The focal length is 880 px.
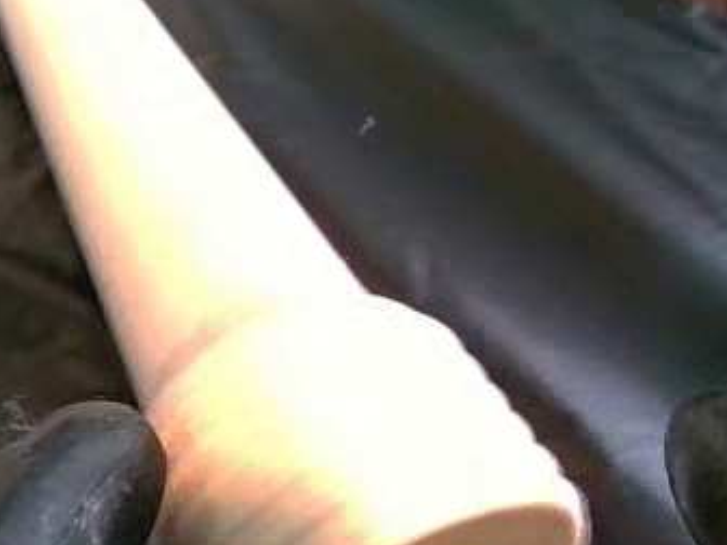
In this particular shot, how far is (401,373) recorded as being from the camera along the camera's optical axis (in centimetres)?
9.8

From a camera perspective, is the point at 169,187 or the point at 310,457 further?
the point at 169,187

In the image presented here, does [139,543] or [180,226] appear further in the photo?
[180,226]

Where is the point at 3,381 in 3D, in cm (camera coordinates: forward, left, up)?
(14.5, 6.1, -1.8)

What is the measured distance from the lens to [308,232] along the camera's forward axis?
134mm

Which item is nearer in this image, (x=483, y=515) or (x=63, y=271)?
(x=483, y=515)

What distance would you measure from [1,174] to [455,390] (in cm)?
14.0

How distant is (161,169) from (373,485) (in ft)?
0.255

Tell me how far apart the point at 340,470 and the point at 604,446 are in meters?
0.063

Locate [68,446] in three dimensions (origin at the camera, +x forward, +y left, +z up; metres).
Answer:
(0.080, 0.028, -0.016)

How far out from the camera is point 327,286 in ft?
0.388

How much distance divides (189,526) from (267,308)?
31 millimetres

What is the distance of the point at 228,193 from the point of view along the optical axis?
138mm

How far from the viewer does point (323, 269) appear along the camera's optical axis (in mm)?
124

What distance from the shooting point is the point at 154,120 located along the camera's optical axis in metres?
0.155

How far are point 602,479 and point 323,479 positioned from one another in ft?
0.198

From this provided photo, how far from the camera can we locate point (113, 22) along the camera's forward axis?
18.8 cm

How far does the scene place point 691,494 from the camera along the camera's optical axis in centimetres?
9.5

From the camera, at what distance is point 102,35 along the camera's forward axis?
0.595 feet

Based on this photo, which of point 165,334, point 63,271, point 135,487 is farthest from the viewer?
point 63,271

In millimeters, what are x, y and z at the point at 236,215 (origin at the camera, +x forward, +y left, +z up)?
(133, 19, 9)

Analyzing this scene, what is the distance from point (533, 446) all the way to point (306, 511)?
2.9 cm

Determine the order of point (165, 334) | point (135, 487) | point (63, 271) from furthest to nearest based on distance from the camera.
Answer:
point (63, 271)
point (165, 334)
point (135, 487)
